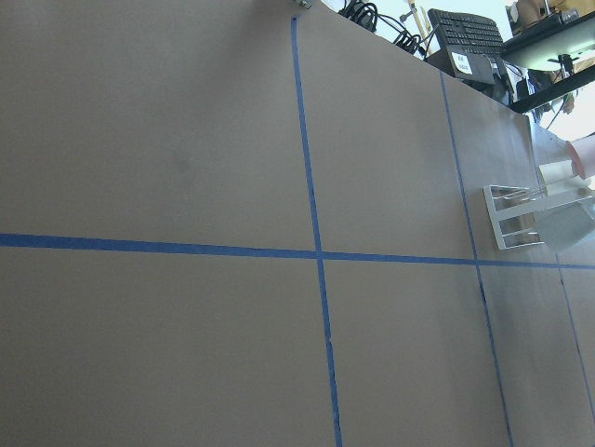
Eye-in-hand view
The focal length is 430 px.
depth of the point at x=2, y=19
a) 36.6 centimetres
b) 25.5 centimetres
a
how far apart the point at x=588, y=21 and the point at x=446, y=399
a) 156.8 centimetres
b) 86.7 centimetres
b
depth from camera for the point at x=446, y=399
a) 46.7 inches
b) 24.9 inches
b
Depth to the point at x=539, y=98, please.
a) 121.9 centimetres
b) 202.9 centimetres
a
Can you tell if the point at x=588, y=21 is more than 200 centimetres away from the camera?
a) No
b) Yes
a
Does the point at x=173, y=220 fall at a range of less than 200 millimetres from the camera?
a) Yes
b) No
b
